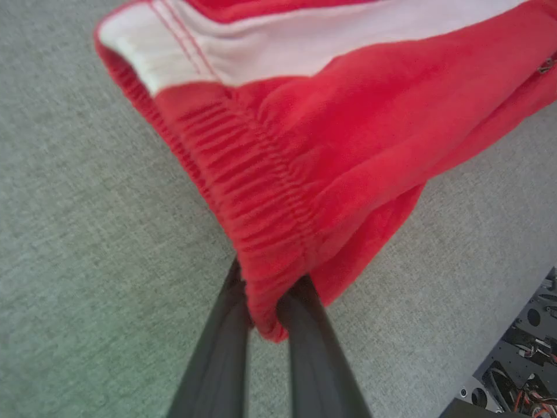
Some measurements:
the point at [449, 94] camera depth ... 139 mm
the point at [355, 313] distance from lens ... 127 mm
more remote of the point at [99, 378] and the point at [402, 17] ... the point at [402, 17]
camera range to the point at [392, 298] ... 134 mm
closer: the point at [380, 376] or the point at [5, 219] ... the point at [5, 219]
